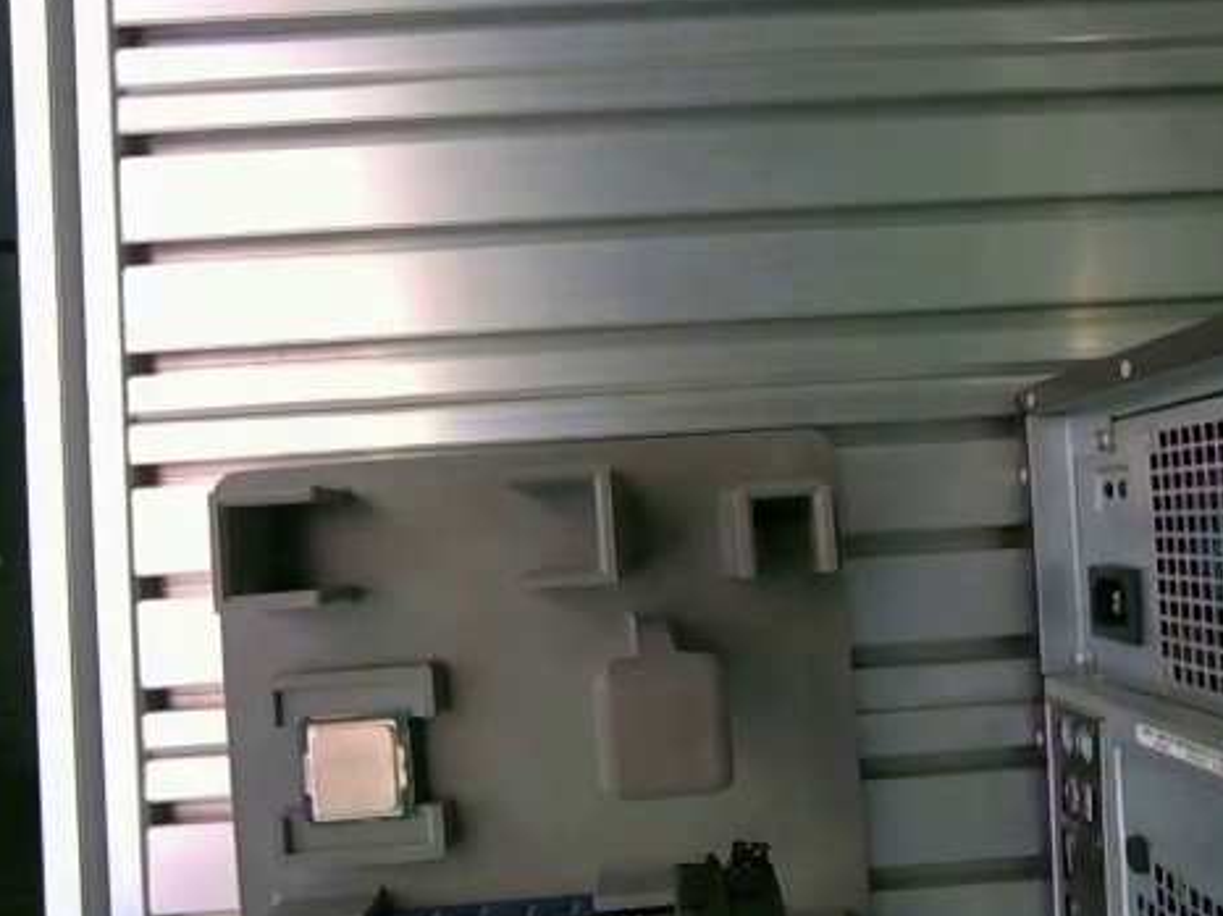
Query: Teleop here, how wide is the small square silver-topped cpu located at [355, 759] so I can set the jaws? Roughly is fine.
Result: 33mm.
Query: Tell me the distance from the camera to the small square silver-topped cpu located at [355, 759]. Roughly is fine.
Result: 346mm.
